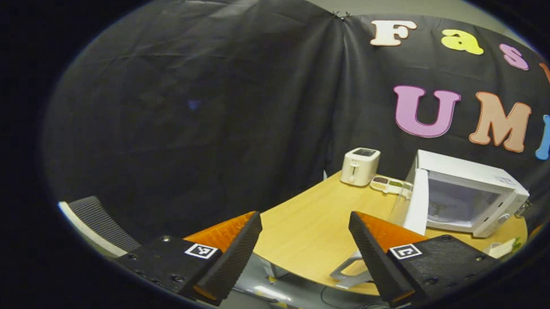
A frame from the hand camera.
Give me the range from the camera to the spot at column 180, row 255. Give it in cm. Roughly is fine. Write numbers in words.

seven centimetres

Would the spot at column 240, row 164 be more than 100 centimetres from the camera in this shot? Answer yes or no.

no

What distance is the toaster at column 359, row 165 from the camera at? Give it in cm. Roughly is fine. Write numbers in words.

sixty-four centimetres

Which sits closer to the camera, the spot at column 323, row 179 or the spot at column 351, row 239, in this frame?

the spot at column 351, row 239

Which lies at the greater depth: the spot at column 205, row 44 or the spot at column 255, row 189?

the spot at column 255, row 189

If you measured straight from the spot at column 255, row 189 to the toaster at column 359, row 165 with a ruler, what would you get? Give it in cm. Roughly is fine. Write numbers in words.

forty-five centimetres

